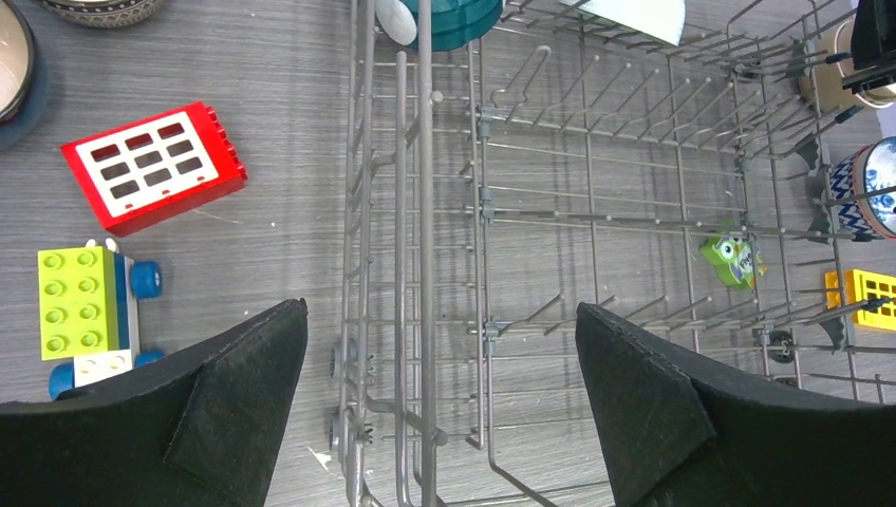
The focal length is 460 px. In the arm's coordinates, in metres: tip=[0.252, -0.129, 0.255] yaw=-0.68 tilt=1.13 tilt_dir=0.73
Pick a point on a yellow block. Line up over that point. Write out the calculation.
Yellow block: at (76, 269)
Spot straight below the gripper: (349, 340)
Error right in the image ≈ -0.169 m
Error up in the image ≈ 0.036 m
Image right, in the arm's axes = (cos(yaw), sin(yaw)) = (cos(-0.68), sin(-0.68)) = (0.778, -0.629)
Image up, in the arm's axes = (-sin(yaw), cos(yaw)) = (0.629, 0.778)
Move = error right * image right + error up * image up = -0.169 * (0.778, -0.629) + 0.036 * (0.629, 0.778) = (-0.109, 0.134) m
Target = tip + move = (0.252, -0.129) + (-0.109, 0.134) = (0.143, 0.005) m
Distance to move = sqrt((-0.109)^2 + 0.134^2) = 0.173 m
Already lined up (within 0.02 m)? 0.173 >= 0.02, so no
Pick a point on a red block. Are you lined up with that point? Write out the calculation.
Red block: at (153, 168)
Spot straight below the gripper: (349, 340)
Error right in the image ≈ -0.147 m
Error up in the image ≈ 0.115 m
Image right, in the arm's axes = (cos(yaw), sin(yaw)) = (cos(-0.68), sin(-0.68)) = (0.778, -0.629)
Image up, in the arm's axes = (-sin(yaw), cos(yaw)) = (0.629, 0.778)
Move = error right * image right + error up * image up = -0.147 * (0.778, -0.629) + 0.115 * (0.629, 0.778) = (-0.042, 0.182) m
Target = tip + move = (0.252, -0.129) + (-0.042, 0.182) = (0.210, 0.053) m
Distance to move = sqrt((-0.042)^2 + 0.182^2) = 0.187 m
Lined up (within 0.02 m)? 0.187 >= 0.02, so no
